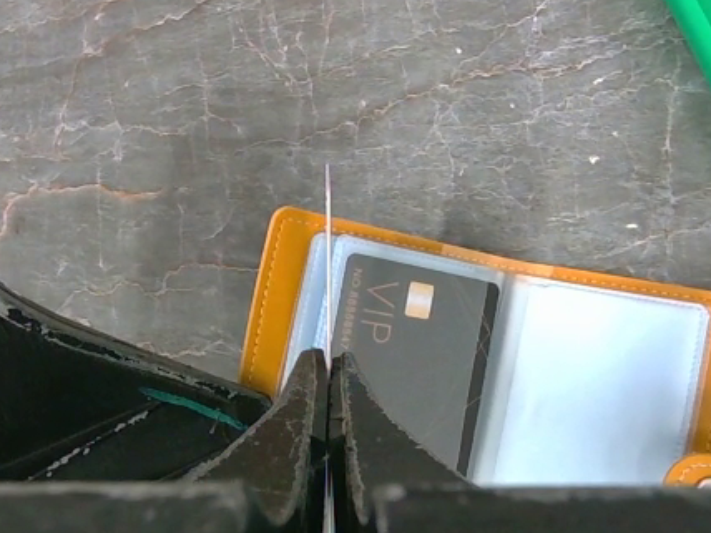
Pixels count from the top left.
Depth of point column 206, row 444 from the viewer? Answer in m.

0.180 m

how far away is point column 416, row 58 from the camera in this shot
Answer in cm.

24.6 cm

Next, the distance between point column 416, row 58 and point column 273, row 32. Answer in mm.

61 mm

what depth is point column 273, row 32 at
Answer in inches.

10.4 in

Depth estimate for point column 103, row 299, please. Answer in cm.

27.3 cm

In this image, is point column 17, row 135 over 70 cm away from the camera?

no

